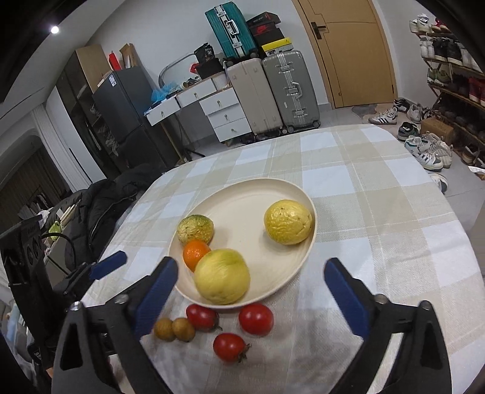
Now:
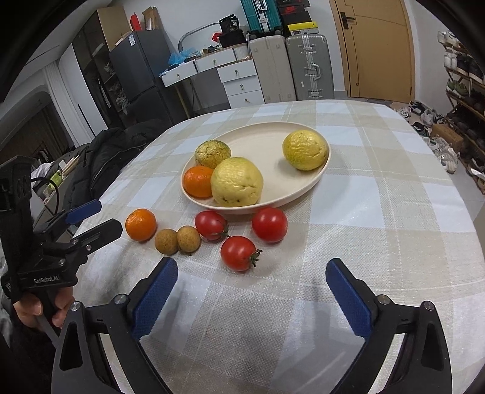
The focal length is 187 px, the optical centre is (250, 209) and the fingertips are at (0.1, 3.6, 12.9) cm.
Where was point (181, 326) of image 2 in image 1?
out of view
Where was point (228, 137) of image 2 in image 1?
[210, 202]
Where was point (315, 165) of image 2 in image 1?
[300, 239]
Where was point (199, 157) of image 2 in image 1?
[181, 238]
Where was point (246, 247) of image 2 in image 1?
[236, 345]
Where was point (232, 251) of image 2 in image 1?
[223, 350]
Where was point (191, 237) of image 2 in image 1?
[185, 329]
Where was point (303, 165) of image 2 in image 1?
[287, 242]
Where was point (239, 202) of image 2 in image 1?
[224, 298]
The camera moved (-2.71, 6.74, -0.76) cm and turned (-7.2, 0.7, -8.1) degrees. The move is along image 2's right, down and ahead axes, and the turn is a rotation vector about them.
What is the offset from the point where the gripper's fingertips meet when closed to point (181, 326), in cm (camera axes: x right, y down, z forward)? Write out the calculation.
Same point in image 1: out of view, so can't triangulate
Depth by eye ≈ 13.3 cm
Right of the camera ≈ -6.2 cm
Down from the camera ≈ 10.4 cm
From the fingertips = (right, down, depth) − fingertips = (-6.2, 10.4, 13.3) − (0.1, 3.6, 12.9) = (-6.3, 6.8, 0.4) cm
Between the fingers? no
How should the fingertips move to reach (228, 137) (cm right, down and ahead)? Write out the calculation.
Same point in image 1: (210, 202)
Lens distortion: too large to triangulate
Depth by eye ≈ 31.1 cm
Right of the camera ≈ -3.9 cm
Down from the camera ≈ -12.7 cm
From the fingertips = (right, down, depth) − fingertips = (-3.9, -12.7, 31.1) − (0.1, 3.6, 12.9) = (-4.0, -16.3, 18.2) cm
Between the fingers? no
